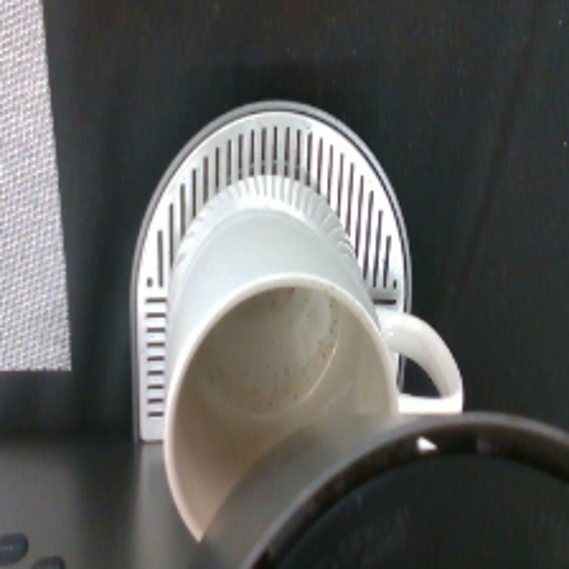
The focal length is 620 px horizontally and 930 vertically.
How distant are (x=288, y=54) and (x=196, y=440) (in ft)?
0.457

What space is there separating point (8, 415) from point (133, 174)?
0.383 ft

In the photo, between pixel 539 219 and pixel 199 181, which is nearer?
pixel 199 181

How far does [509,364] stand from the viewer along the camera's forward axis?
15.28 inches

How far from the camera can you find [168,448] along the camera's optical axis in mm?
245

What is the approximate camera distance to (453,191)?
0.355m

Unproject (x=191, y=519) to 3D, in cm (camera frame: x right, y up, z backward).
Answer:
(-4.2, -6.4, -25.6)

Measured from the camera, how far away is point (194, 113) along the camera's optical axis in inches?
12.79

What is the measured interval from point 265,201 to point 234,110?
0.114 feet

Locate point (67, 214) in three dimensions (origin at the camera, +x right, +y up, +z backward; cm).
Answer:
(-11.9, 2.5, -33.0)

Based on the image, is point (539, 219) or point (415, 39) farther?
point (539, 219)

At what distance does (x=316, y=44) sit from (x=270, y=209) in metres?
0.070

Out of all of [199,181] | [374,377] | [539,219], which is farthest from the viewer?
[539,219]

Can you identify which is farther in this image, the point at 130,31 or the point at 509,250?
the point at 509,250

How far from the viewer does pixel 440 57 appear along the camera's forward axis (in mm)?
335

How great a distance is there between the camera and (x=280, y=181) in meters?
0.304

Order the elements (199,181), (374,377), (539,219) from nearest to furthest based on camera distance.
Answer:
1. (374,377)
2. (199,181)
3. (539,219)

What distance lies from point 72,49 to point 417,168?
0.609 ft

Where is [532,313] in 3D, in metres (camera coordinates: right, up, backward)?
(0.145, -0.012, -0.382)

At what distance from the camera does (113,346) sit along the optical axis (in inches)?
13.78

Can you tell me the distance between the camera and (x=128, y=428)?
356 millimetres

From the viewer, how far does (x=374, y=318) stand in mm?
250

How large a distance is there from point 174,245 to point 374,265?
0.106 metres
